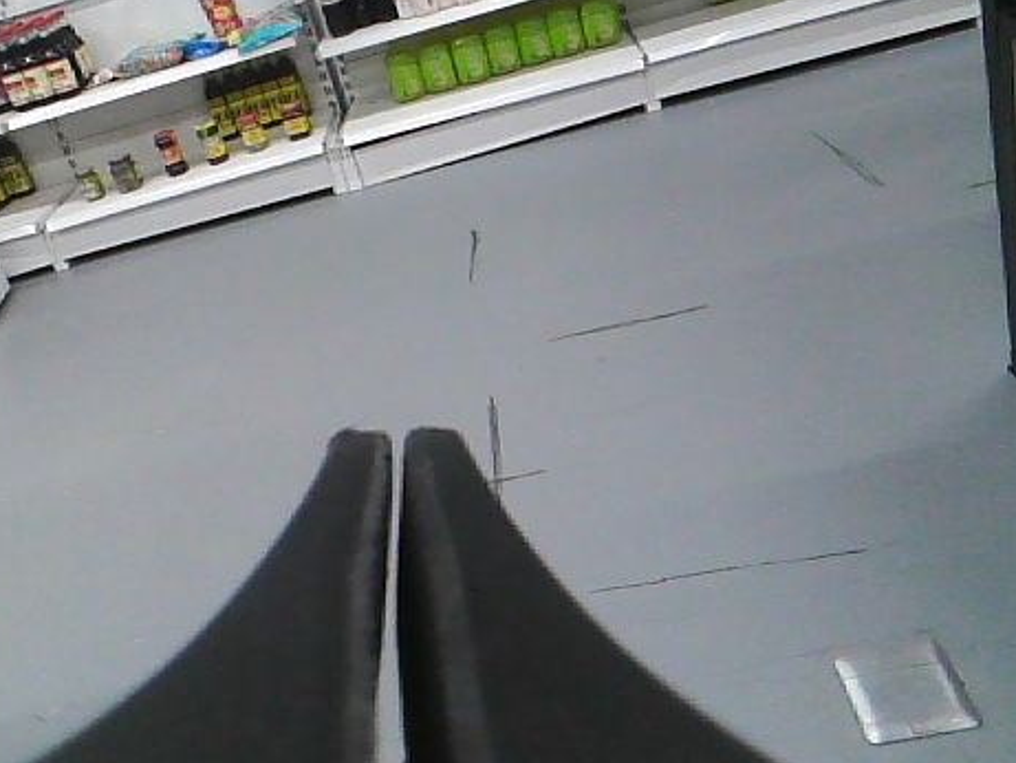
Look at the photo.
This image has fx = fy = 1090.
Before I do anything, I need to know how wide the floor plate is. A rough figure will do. About 12cm
